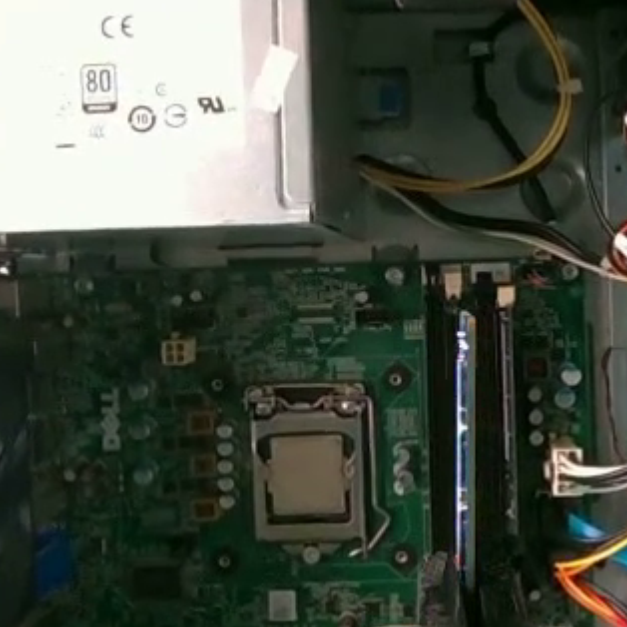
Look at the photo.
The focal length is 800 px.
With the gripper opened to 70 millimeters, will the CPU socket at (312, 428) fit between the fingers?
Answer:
yep
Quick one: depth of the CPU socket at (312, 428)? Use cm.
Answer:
33.0 centimeters
